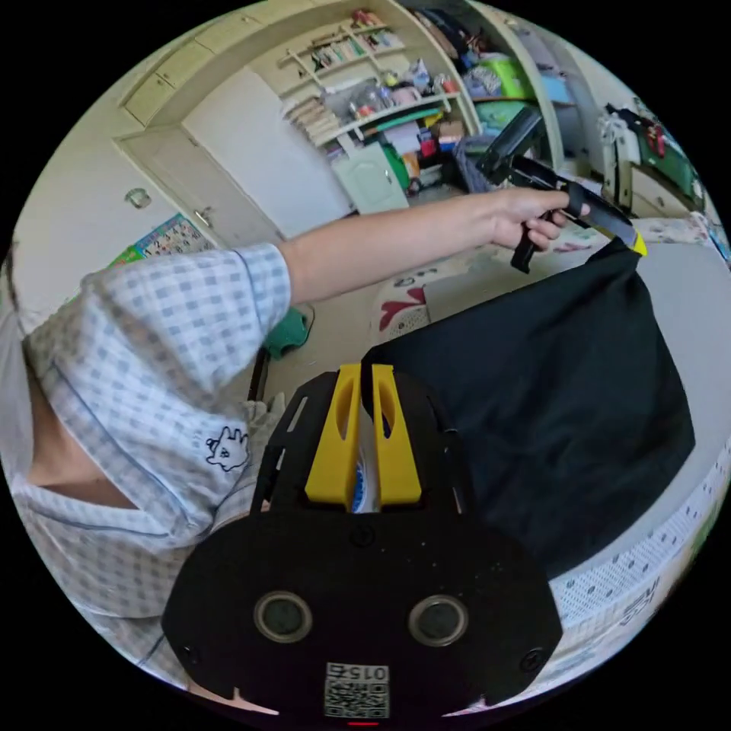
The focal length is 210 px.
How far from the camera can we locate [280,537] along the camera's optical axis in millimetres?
43

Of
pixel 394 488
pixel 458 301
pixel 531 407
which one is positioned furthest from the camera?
pixel 458 301

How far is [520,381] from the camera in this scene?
201 mm

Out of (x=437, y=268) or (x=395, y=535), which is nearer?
(x=395, y=535)

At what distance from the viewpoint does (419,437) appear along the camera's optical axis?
0.252ft

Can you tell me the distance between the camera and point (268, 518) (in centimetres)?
4.7

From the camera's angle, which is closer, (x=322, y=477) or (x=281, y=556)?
(x=281, y=556)

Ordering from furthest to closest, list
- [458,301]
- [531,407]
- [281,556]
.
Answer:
[458,301], [531,407], [281,556]

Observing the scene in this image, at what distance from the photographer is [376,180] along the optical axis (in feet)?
4.634

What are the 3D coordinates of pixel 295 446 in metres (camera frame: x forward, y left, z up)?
(0.073, 0.026, -0.027)

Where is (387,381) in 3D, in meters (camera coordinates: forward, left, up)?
(0.105, -0.010, -0.004)

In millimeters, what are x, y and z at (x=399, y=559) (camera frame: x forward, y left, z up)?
(39, -8, -44)

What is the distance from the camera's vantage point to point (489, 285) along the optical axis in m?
0.293

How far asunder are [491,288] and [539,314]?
99mm

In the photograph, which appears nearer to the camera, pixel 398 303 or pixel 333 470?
pixel 333 470

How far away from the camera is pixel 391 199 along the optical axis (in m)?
1.570

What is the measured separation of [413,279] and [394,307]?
7.4cm

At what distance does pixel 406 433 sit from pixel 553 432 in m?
0.198

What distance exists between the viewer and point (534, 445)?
17.1cm

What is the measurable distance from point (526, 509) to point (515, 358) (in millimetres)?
160

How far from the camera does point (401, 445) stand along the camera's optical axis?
0.074 meters

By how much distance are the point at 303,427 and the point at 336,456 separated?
1.9 cm

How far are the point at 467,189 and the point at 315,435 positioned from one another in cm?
228.1
